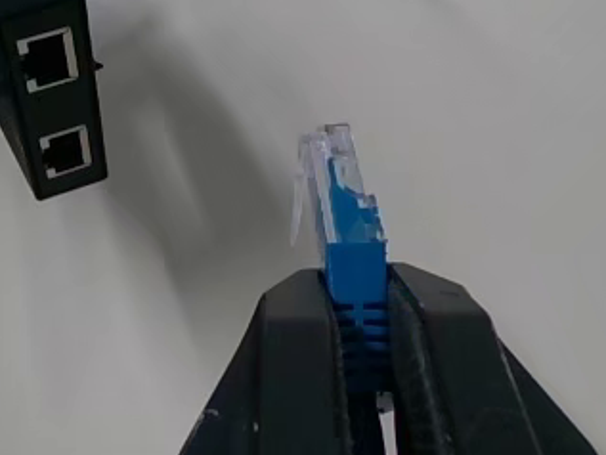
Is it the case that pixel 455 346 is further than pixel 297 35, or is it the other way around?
pixel 297 35

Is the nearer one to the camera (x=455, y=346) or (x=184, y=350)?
(x=455, y=346)

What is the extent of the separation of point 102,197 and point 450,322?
0.676 ft

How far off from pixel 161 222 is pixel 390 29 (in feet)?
0.349

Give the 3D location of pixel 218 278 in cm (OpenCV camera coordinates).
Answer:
(-2.5, 1.5, 22.4)

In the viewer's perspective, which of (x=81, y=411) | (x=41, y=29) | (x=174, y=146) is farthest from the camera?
(x=174, y=146)

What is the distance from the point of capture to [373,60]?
0.860ft

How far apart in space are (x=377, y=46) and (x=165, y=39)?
0.097 m

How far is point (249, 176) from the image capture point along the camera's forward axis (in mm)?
246

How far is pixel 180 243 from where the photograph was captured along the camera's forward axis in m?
0.237

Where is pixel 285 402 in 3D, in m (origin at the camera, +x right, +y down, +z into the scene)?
(-0.002, 0.016, 0.068)

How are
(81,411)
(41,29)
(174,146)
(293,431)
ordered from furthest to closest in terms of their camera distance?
(174,146)
(81,411)
(41,29)
(293,431)

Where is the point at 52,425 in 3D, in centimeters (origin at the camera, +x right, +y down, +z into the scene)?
(-7.1, 5.6, 21.1)

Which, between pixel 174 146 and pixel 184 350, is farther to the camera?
pixel 174 146

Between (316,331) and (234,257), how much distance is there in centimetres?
15.2

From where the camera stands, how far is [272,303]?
84mm

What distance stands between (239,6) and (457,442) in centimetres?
27.2

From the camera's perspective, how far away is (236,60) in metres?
0.288

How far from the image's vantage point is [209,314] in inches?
8.54

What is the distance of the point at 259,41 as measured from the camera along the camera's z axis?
291 millimetres

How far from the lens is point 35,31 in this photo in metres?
0.147

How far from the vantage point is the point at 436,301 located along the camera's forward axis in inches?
3.24
